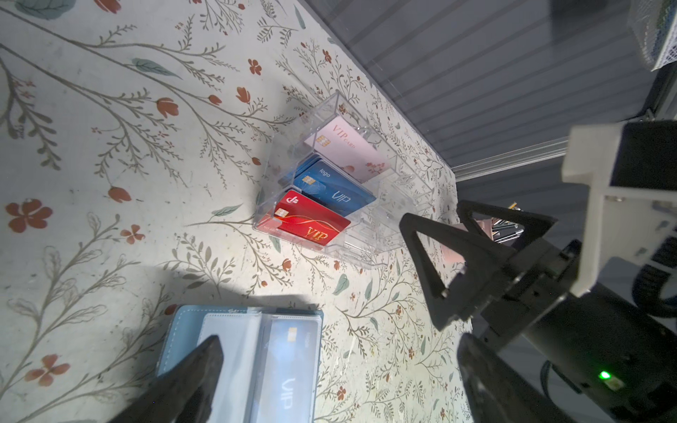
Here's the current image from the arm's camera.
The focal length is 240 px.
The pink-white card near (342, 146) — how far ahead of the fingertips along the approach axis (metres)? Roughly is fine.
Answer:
roughly 0.15 m
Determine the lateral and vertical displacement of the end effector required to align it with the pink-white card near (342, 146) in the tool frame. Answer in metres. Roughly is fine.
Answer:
0.01 m to the right, then 0.04 m up
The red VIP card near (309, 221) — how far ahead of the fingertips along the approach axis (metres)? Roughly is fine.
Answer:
roughly 0.14 m
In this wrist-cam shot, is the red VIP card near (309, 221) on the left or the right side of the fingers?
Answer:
left
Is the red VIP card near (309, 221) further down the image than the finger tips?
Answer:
no
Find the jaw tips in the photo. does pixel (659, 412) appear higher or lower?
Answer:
lower
